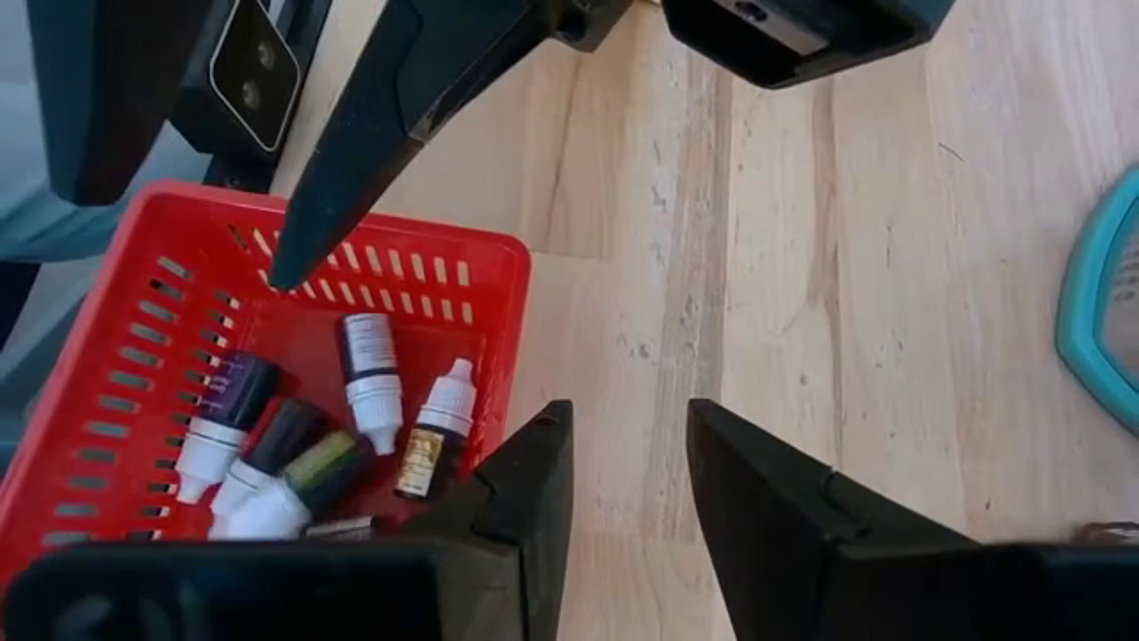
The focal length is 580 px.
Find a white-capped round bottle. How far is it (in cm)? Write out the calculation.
Position in the image: (374, 390)
Opposite edges: (364, 315), (381, 454)
Span in the image = √((381 − 364)² + (454 − 315)²) = 140 px
Real span ≈ 4.6 cm
Distance = focal length × real span / span in the image = 580 × 4.6 / 140 = 19.1 cm
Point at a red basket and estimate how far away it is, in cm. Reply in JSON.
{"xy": [184, 303], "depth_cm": 17.7}
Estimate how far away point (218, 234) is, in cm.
17.3
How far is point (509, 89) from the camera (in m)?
0.248
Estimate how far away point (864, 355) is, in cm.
22.4
